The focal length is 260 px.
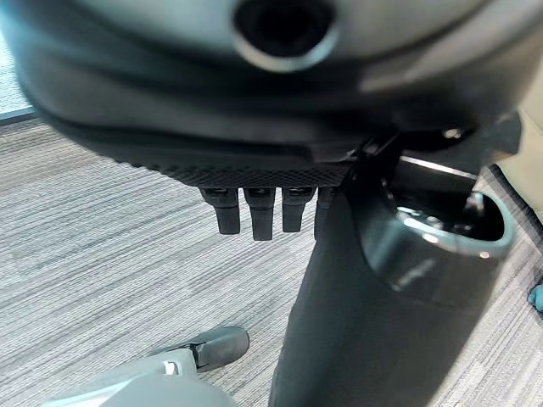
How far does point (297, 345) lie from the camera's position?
3.44 inches

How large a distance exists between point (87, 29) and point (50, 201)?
0.681 metres

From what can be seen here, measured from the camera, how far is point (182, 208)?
1.996 ft

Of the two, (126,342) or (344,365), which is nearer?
(344,365)

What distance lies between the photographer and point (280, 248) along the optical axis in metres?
0.641

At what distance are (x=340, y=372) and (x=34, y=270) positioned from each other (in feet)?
2.203

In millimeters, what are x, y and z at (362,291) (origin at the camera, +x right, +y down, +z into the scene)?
(20, 20, 65)

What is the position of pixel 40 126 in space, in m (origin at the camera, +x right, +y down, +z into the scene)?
(-0.546, -0.195, 0.573)

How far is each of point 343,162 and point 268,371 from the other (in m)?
0.615

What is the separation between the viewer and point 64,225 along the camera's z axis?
1.768 feet

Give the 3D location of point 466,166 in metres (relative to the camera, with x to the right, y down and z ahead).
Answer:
(0.044, -0.011, 0.062)

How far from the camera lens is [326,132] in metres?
0.060

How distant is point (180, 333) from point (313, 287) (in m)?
0.563

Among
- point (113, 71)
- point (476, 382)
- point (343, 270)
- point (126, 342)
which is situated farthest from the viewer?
point (476, 382)

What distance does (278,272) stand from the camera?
2.054 ft

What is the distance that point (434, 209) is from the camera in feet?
0.211

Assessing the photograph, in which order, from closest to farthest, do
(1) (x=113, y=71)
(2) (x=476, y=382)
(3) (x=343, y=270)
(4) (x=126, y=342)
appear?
(1) (x=113, y=71) → (3) (x=343, y=270) → (4) (x=126, y=342) → (2) (x=476, y=382)

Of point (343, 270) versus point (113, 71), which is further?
point (343, 270)

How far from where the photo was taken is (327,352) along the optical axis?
7.6 cm

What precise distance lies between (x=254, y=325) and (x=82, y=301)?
0.351 meters

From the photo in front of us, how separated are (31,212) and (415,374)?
725 millimetres

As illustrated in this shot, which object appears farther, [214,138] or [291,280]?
[291,280]

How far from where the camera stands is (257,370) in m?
0.561
